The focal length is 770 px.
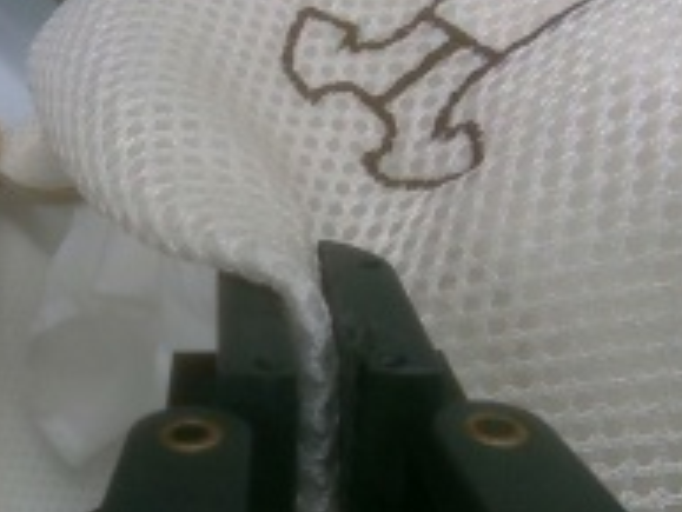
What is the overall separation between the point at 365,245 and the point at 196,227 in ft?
0.150

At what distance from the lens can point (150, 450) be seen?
0.066 metres

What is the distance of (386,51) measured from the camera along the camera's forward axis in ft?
0.489

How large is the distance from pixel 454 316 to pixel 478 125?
3.5 centimetres

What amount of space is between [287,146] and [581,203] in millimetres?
50

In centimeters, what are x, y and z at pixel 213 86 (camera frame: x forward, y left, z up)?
(12.8, 2.2, 2.9)

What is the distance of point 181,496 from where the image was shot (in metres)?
0.061

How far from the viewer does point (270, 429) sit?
78 millimetres

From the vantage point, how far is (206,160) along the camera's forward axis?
0.349 feet

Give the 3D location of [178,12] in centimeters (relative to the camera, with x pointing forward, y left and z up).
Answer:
(13.4, 2.9, 4.3)

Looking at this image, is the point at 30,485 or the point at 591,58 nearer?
the point at 591,58

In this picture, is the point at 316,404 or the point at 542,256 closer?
the point at 316,404

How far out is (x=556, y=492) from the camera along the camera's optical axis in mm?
65

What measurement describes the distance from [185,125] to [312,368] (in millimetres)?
43

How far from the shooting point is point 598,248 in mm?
118

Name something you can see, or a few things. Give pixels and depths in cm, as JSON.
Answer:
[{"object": "emblem", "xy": [468, 30], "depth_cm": 14.8}]

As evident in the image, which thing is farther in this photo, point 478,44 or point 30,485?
point 30,485

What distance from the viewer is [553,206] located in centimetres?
12.2
